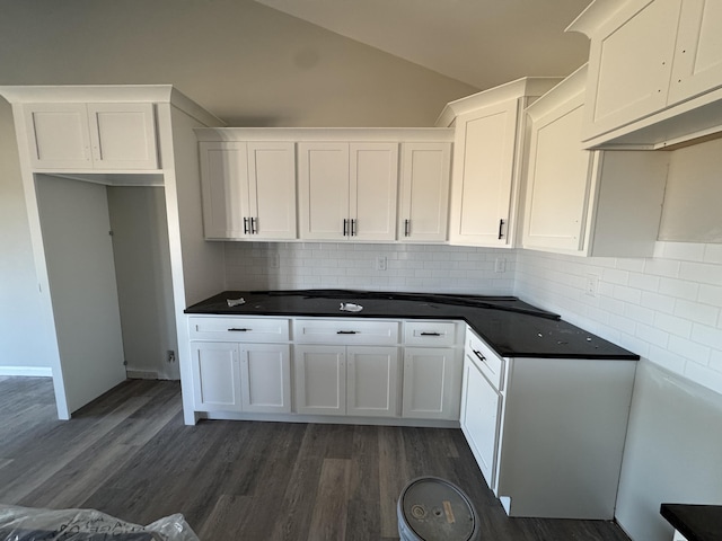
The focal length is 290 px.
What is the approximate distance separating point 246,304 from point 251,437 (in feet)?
3.36

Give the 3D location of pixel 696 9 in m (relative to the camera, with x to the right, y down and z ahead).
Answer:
(0.96, -0.75, 0.83)

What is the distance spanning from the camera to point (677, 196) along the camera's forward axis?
1.33 meters

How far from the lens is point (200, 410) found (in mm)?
2385

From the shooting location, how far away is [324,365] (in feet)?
7.52

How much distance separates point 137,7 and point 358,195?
259cm

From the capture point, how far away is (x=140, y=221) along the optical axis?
111 inches

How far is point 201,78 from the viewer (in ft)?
8.83

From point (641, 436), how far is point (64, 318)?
13.0 feet

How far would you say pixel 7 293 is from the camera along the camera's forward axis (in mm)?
2936

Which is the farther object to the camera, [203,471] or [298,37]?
[298,37]

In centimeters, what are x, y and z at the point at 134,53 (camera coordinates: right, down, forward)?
(-205, -197, 264)

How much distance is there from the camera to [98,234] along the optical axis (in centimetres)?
271

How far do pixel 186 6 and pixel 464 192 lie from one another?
115 inches

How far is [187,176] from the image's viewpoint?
2.29 m

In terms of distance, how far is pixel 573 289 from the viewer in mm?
1974

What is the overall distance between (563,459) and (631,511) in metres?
0.38

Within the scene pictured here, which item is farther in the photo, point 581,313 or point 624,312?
point 581,313

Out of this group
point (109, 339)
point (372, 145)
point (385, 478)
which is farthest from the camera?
point (109, 339)

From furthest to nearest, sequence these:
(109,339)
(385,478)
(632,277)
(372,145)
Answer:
1. (109,339)
2. (372,145)
3. (385,478)
4. (632,277)

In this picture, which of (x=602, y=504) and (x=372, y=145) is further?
(x=372, y=145)

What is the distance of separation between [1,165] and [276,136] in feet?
9.02

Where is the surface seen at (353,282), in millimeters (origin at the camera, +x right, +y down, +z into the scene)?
(-71, 115, 2818)
